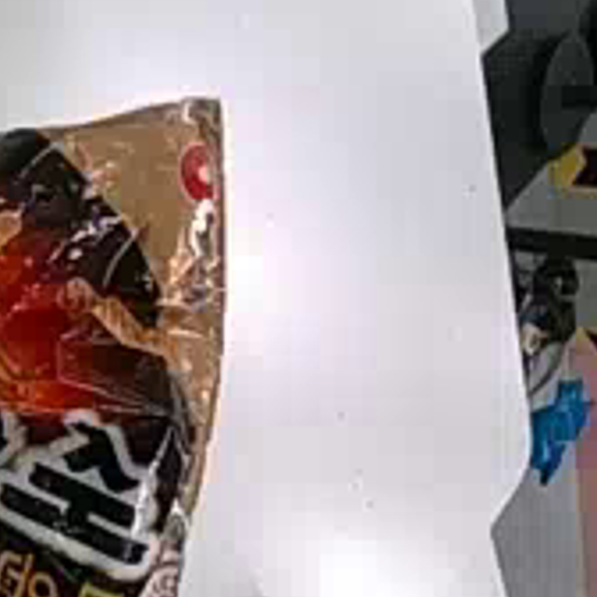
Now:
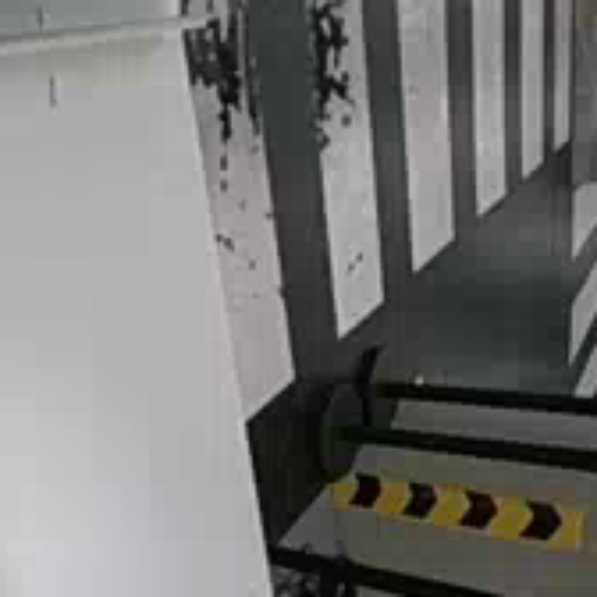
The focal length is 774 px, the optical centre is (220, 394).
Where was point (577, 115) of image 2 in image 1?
out of view
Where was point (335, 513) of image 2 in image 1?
[555, 196]
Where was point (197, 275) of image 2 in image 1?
out of view
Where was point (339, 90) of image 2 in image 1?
out of view
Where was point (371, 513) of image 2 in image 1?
out of view
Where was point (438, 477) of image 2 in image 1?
out of view
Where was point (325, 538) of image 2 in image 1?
[542, 227]
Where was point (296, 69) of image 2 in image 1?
out of view
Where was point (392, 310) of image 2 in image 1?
out of view
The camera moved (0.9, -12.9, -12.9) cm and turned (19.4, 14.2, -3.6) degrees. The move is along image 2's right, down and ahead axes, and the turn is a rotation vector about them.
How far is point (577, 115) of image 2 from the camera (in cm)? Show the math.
Same point in image 1: out of view, so can't triangulate
Depth by eye ≈ 576.1 cm
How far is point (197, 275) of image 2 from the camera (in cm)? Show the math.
Same point in image 1: out of view, so can't triangulate
Depth by eye ≈ 58.1 cm
